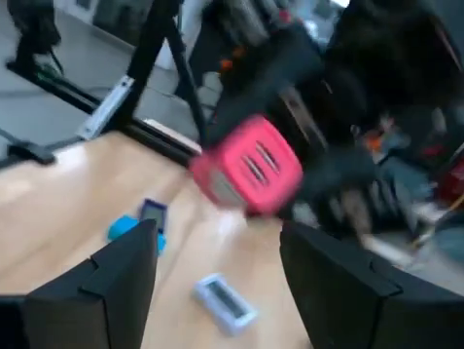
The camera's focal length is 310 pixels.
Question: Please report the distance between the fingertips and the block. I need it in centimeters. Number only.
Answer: 4.0

